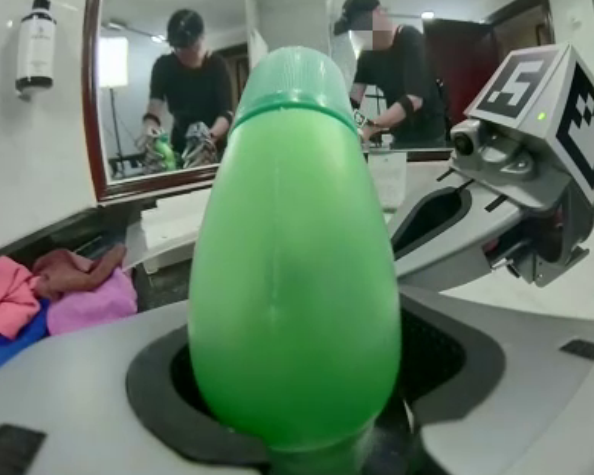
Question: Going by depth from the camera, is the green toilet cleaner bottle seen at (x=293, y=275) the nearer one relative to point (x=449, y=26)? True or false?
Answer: True

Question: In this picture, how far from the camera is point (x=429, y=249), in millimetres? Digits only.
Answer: 125

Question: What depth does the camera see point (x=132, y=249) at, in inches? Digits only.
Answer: 14.1

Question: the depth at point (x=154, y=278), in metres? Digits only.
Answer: 0.347

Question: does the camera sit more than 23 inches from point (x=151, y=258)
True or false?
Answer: False

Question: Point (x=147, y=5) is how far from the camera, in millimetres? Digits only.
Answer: 1066

